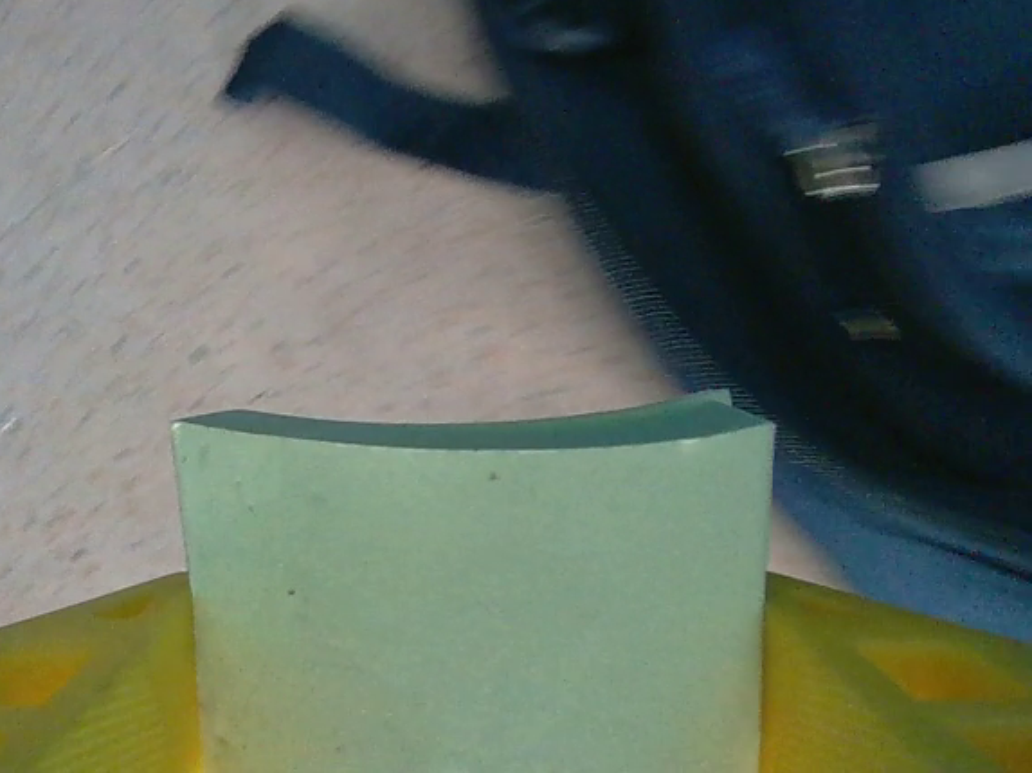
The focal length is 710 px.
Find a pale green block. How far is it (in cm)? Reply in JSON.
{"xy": [525, 597], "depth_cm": 6.5}
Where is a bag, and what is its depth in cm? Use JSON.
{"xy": [805, 78], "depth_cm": 14.3}
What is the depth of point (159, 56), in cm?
24.0
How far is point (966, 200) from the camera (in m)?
0.129
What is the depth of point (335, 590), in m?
0.067
